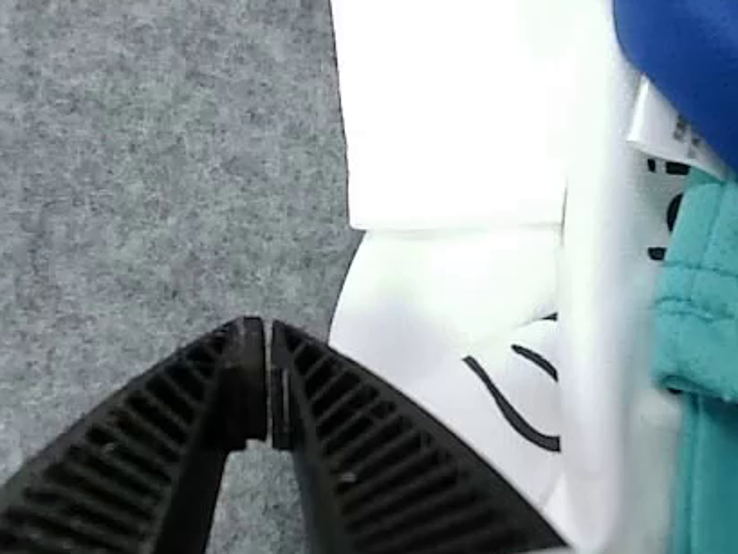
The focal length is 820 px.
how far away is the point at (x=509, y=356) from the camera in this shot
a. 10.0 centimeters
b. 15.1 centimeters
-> b.
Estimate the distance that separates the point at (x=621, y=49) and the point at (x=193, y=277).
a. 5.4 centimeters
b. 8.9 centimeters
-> b.
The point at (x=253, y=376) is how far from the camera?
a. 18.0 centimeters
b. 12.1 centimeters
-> b.
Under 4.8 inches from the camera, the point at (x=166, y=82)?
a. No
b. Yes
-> a.
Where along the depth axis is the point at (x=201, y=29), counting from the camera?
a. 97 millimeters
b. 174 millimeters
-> b.
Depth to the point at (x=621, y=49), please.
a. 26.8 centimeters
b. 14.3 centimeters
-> b.
